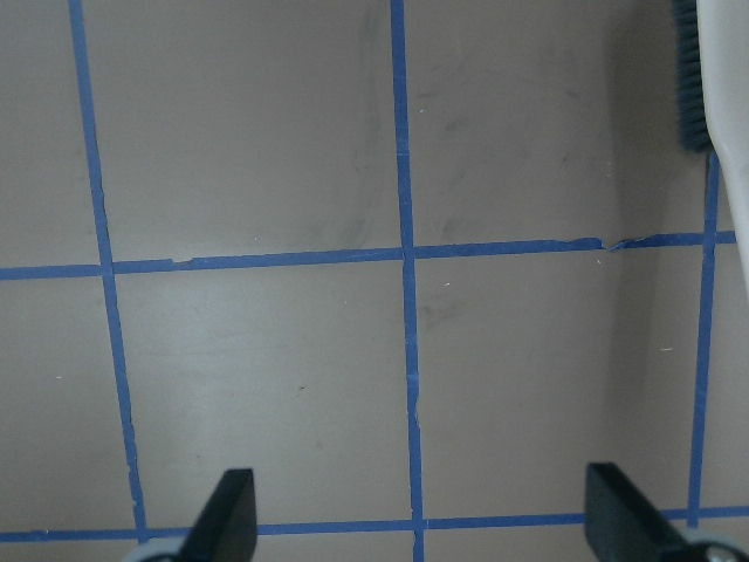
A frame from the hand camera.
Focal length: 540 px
In the left-right direction, how far is the white brush handle at pixel x=732, y=63 from the fingers? Tell me briefly.
About 22.2 cm to the right, I think.
on the wrist cam picture how far up or down is the white brush handle at pixel x=732, y=63 from where the fingers aim
Tell me briefly.
18.3 cm up relative to the gripper axis.
